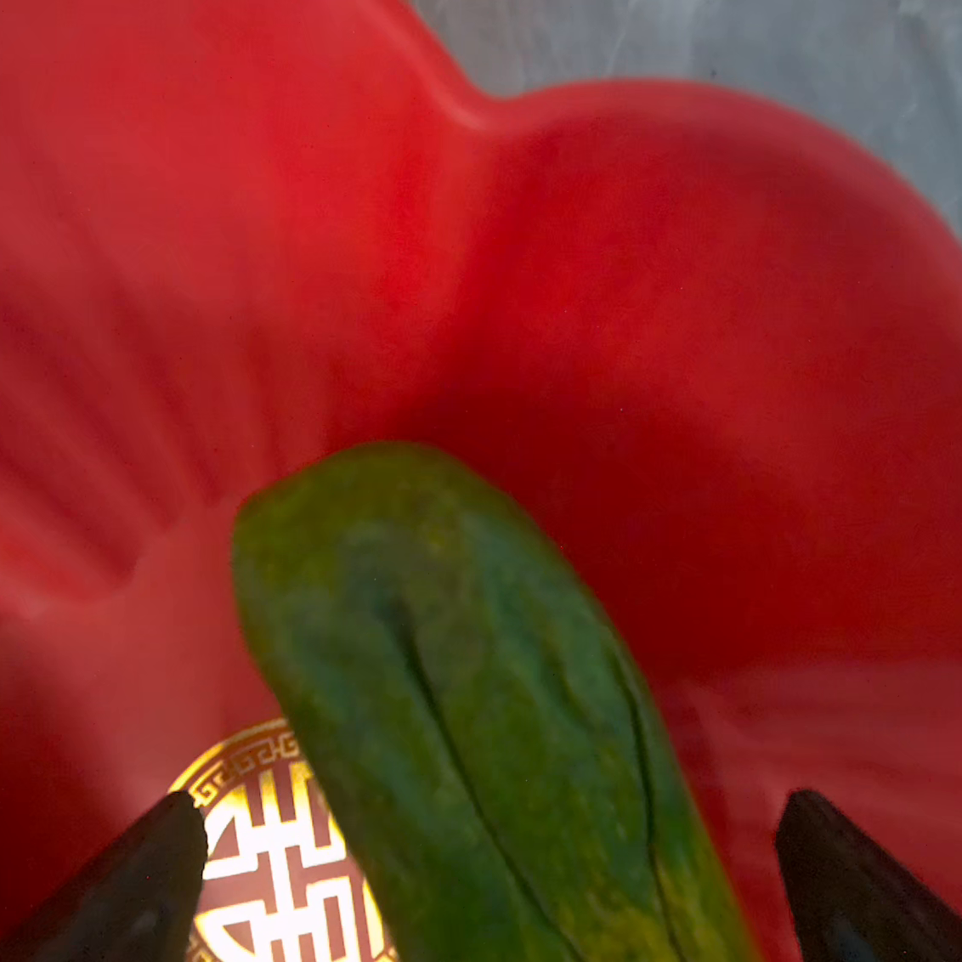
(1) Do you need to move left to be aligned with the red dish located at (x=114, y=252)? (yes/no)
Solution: yes
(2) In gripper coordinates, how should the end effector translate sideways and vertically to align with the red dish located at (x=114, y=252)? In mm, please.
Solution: 46 left / 81 up
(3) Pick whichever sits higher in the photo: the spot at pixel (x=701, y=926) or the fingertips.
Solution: the fingertips
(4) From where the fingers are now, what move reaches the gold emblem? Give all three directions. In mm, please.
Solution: 40 left / 38 down / 1 forward
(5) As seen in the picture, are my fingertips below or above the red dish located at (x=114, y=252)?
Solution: below
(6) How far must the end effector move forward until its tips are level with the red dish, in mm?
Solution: 14
